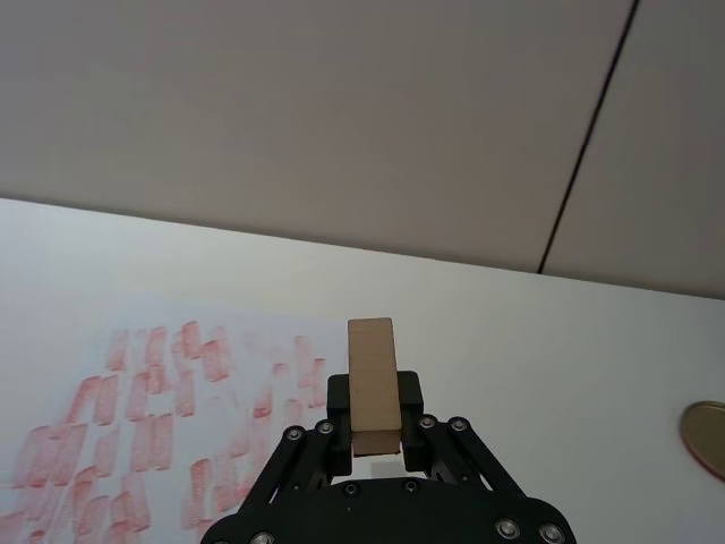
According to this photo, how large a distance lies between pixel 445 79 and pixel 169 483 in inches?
13.40

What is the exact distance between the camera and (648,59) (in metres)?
0.303

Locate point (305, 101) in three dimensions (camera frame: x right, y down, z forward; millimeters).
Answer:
(-46, -143, 372)

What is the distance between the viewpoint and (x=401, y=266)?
436mm

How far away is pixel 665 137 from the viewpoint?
13.11 inches

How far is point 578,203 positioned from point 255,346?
0.298 m

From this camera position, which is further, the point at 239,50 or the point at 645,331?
the point at 645,331

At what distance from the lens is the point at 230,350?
0.356 m

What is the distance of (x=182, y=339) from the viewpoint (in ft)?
1.188

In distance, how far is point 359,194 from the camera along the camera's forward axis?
0.419 metres

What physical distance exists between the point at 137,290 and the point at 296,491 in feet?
1.099

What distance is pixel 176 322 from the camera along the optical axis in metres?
0.375

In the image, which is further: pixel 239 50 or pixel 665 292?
pixel 665 292

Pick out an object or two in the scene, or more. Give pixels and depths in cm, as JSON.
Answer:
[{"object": "paper", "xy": [147, 419], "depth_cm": 30.9}, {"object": "stamp", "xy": [372, 384], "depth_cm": 16.0}]

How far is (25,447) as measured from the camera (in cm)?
29.1

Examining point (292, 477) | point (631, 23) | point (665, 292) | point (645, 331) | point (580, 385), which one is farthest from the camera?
point (665, 292)

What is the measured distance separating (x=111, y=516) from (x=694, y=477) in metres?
0.372

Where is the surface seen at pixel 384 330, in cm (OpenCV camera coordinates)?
(0.9, 2.2, 17.1)
